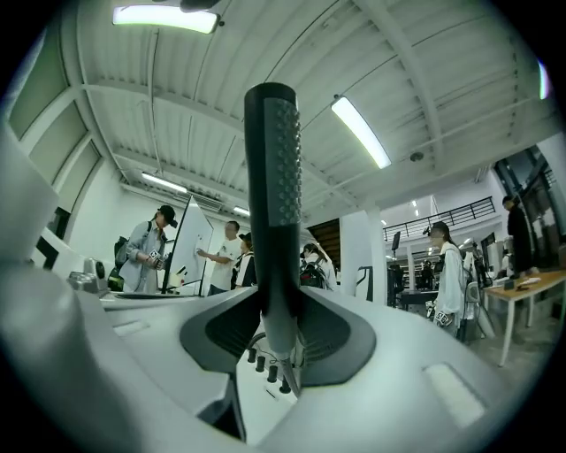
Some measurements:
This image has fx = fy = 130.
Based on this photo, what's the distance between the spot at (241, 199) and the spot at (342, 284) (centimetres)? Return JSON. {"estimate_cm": 303}
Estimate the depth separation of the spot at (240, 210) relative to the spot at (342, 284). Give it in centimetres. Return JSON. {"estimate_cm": 53}
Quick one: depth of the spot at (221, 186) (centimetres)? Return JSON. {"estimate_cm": 283}
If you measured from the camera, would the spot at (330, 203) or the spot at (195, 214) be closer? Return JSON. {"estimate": "spot at (195, 214)"}
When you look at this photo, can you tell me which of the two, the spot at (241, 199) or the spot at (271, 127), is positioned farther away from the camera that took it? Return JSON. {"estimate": "spot at (241, 199)"}
